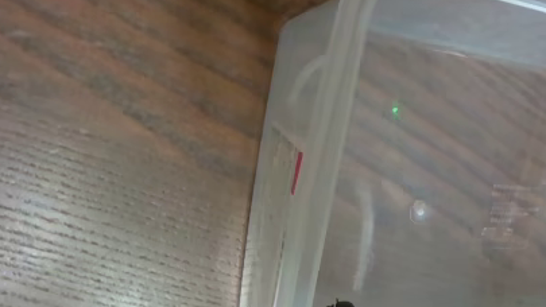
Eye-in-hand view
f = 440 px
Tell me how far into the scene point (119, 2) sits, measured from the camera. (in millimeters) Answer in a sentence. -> Point (119, 2) appears at a camera distance of 168 mm.
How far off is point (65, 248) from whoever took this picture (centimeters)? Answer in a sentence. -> The estimated depth of point (65, 248) from the camera is 18.3 cm.
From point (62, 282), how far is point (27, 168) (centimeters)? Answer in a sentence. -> Taking depth into account, point (62, 282) and point (27, 168) are 4.8 cm apart.
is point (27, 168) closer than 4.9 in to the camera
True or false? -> False
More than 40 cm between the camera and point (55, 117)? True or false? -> False
